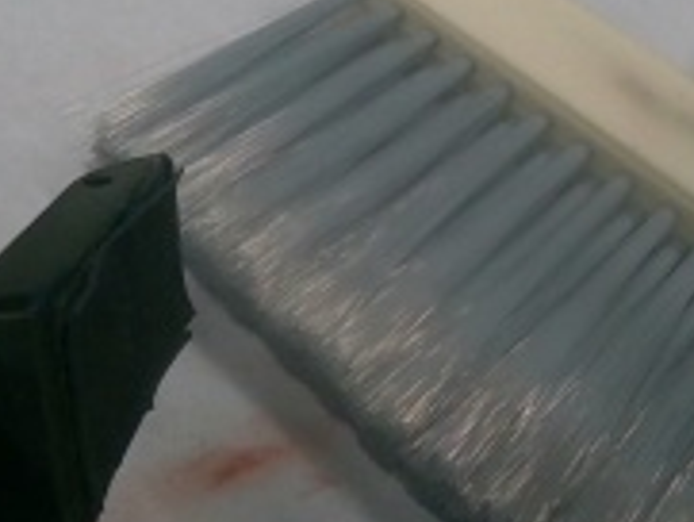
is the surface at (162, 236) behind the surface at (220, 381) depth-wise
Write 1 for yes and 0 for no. 0
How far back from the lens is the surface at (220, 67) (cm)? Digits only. 15.1
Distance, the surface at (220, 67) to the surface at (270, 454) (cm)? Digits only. 6.9
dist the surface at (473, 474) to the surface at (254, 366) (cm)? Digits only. 3.9
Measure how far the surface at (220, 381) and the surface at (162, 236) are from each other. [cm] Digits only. 4.6
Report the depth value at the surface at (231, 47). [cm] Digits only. 15.4
